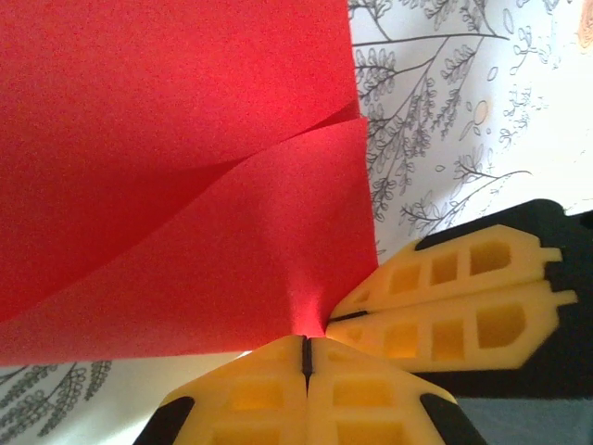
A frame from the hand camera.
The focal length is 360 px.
The sheet near (185, 167) lies at roughly 2.8 inches from the camera.
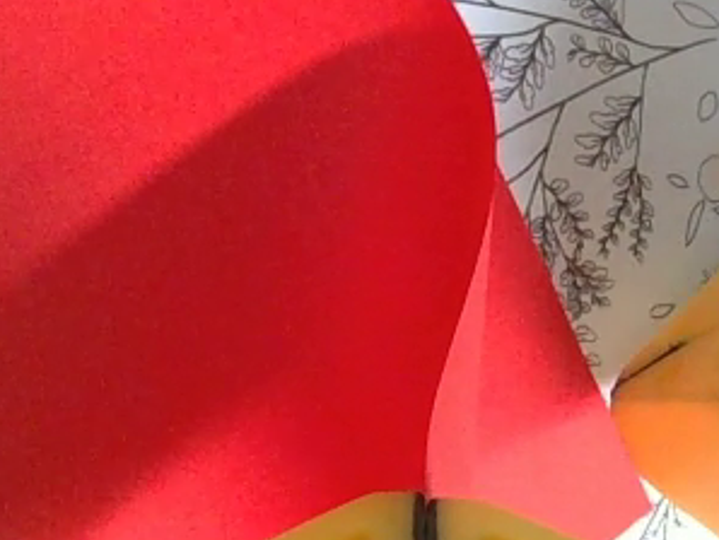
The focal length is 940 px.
Pixel (430, 490) lies at roughly 5.9 inches from the camera.
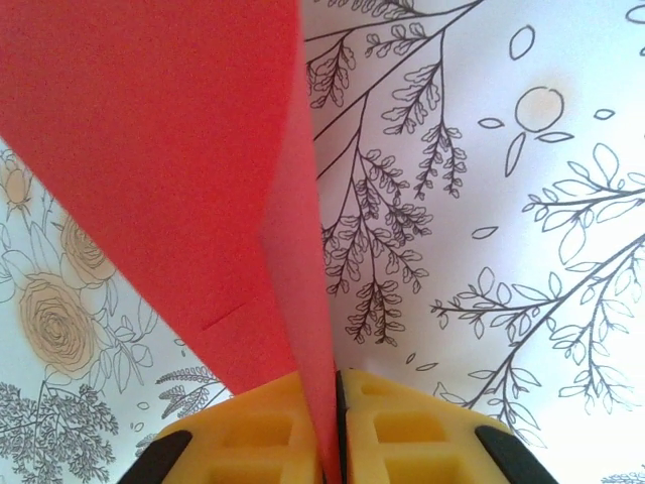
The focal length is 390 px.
The part-folded red paper near (180, 150) lies at roughly 3.8 inches from the camera.
